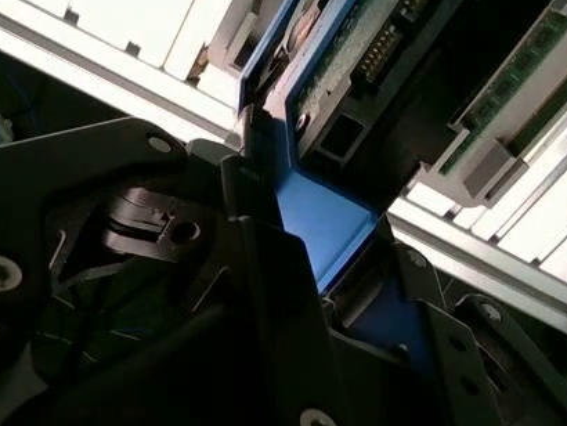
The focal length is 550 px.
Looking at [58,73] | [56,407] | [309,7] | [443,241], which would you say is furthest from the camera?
[443,241]

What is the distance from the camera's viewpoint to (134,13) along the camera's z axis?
12.26 inches

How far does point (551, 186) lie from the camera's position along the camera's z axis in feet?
1.228

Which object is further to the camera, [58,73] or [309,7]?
[58,73]

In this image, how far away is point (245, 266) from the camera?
88 millimetres

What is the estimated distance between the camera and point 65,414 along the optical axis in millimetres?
60

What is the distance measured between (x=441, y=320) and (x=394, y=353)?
0.011 meters

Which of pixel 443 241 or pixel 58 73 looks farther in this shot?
pixel 443 241

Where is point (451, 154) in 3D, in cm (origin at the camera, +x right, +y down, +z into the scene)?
(9.9, -3.5, 32.8)

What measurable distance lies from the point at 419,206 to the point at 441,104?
10.66 inches

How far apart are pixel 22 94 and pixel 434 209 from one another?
43.01 inches

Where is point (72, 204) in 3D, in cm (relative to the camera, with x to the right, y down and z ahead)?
(-3.4, -0.1, 8.7)

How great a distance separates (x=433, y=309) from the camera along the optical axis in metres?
0.105

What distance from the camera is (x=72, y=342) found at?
1.434 m

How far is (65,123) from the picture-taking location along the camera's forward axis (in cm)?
122.5

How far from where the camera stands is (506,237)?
39.4 cm

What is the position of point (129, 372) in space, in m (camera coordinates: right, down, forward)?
(-0.020, 0.020, 0.069)

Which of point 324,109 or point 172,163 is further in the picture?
point 324,109

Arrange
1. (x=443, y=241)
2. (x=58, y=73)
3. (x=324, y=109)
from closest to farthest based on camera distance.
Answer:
1. (x=324, y=109)
2. (x=58, y=73)
3. (x=443, y=241)

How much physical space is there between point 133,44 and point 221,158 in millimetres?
233

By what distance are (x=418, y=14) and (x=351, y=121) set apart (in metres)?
0.026

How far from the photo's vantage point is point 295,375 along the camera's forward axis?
72 mm

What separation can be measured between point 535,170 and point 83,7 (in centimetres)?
30.3
